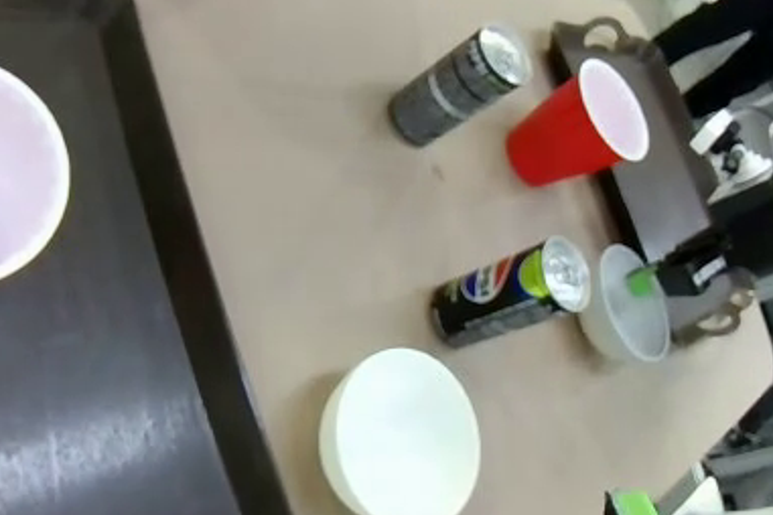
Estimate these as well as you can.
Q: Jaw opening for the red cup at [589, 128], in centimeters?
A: 7.8 centimetres.
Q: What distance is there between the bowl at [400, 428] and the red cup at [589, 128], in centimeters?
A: 30.7 centimetres.
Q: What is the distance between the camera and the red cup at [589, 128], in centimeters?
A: 59.1 centimetres.
